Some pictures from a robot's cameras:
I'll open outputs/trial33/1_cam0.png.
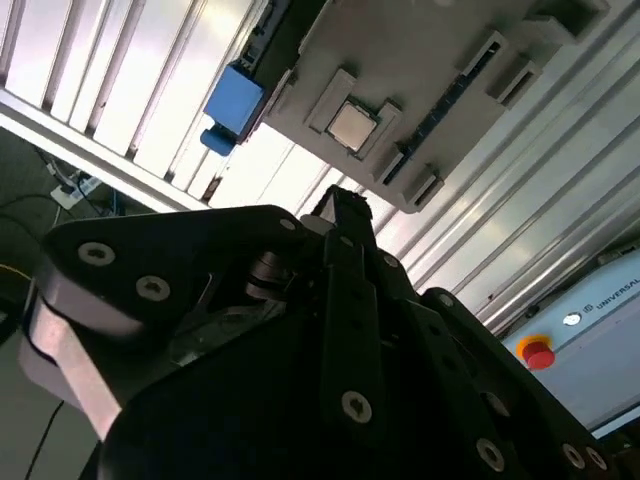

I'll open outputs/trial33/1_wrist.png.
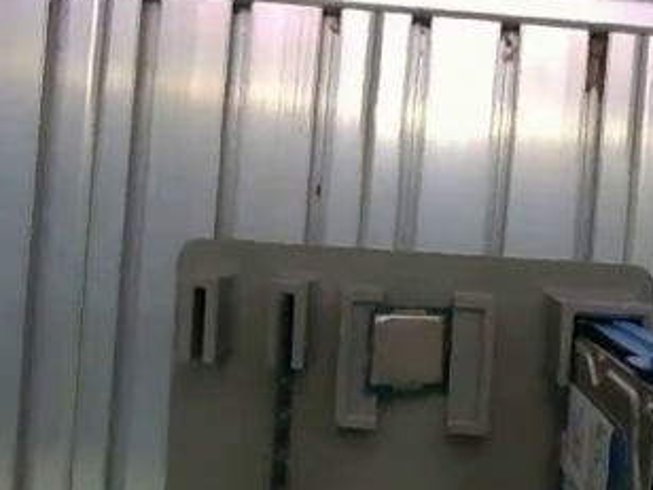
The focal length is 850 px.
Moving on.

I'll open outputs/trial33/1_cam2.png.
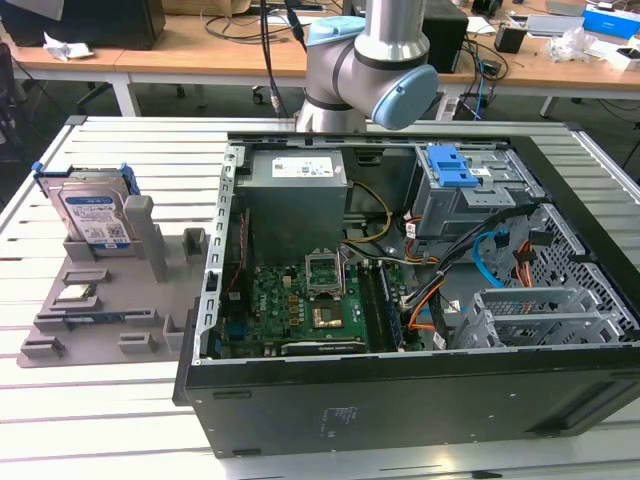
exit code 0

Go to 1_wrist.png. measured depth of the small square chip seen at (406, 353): 358 mm
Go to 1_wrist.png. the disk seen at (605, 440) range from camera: 264 mm
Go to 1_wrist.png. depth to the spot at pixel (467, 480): 365 mm
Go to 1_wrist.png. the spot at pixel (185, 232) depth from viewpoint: 386 mm
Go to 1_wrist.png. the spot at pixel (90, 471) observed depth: 393 mm
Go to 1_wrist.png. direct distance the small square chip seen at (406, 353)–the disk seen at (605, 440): 110 mm
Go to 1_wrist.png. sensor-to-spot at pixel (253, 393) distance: 374 mm
